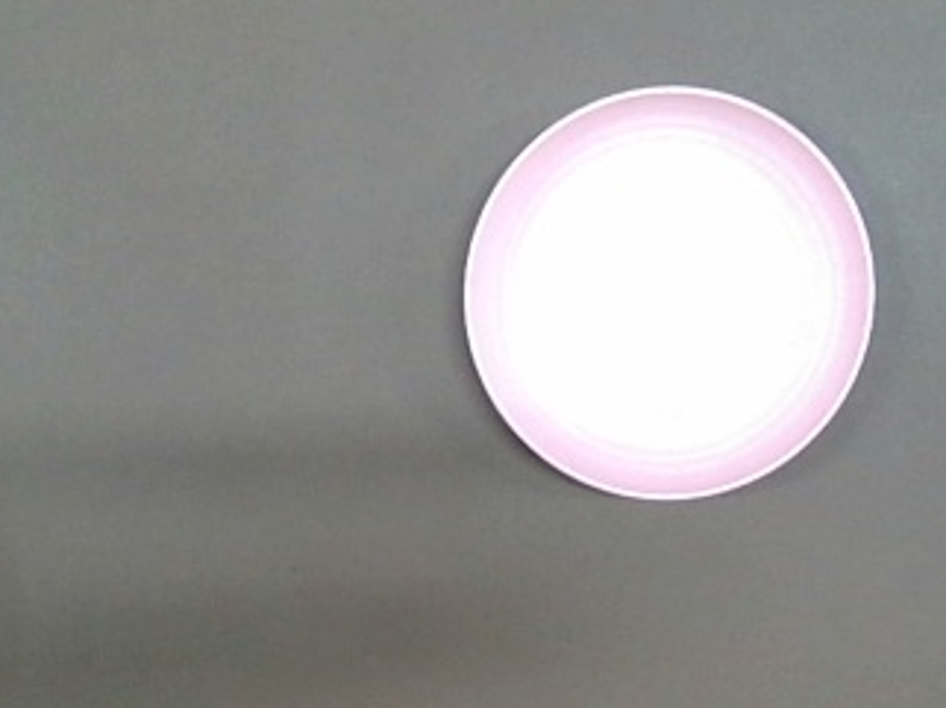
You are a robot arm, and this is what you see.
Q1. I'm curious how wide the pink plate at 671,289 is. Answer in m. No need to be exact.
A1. 0.20 metres.

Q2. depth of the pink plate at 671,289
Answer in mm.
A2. 566 millimetres.

